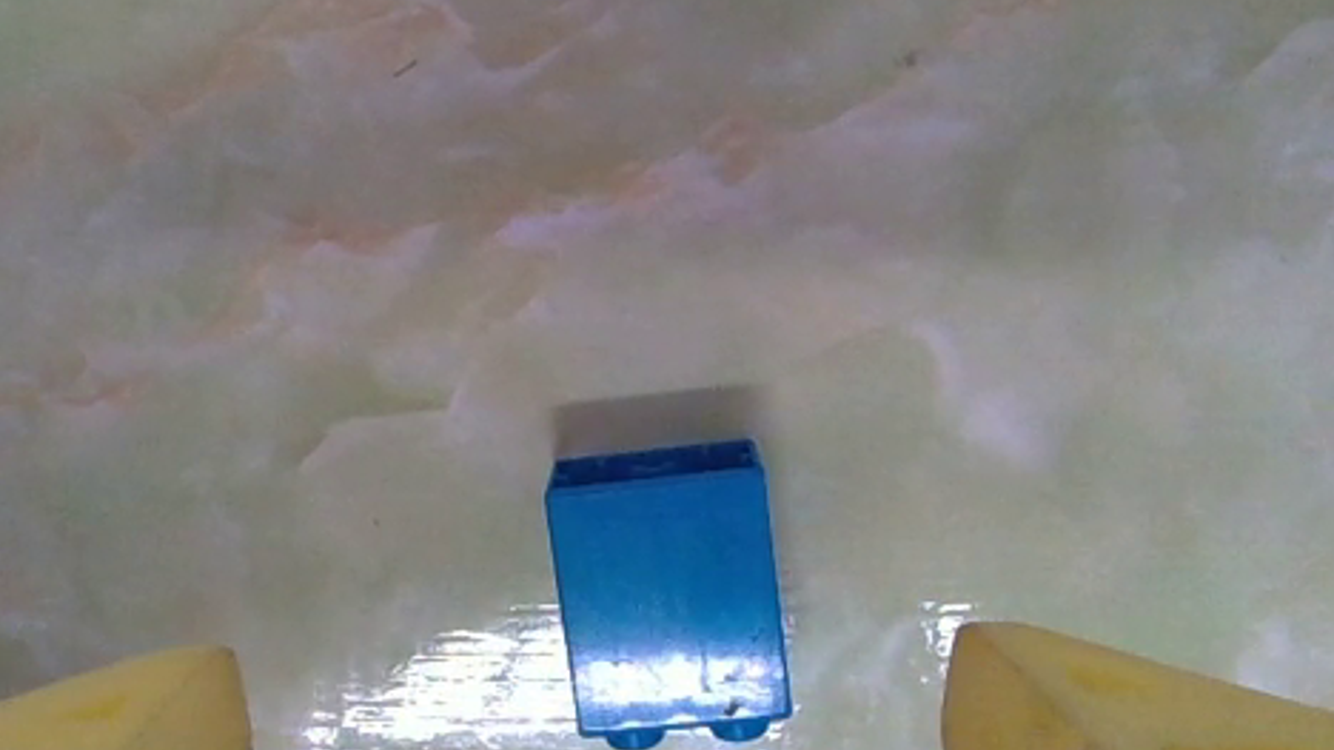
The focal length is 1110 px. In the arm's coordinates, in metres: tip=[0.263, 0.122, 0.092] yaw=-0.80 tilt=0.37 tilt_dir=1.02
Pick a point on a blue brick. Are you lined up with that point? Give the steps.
Blue brick: at (668, 583)
Where the gripper would land: (634, 474)
Offset right in the image ≈ 0.005 m
Offset up in the image ≈ -0.016 m
Image right, in the arm's axes = (cos(yaw), sin(yaw)) = (cos(-0.80), sin(-0.80)) = (0.697, -0.717)
Image up, in the arm's axes = (-sin(yaw), cos(yaw)) = (0.717, 0.697)
Move = offset right × image right + offset up × image up = 0.005 × (0.697, -0.717) + (-0.016) × (0.717, 0.697) = (-0.008, -0.015) m
Goal = tip + move = (0.263, 0.122) + (-0.008, -0.015) = (0.255, 0.107) m
Length of the move = √((-0.008)² + (-0.015)²) = 0.017 m
Lined up (within 0.02 m)? 0.017 < 0.02, so yes
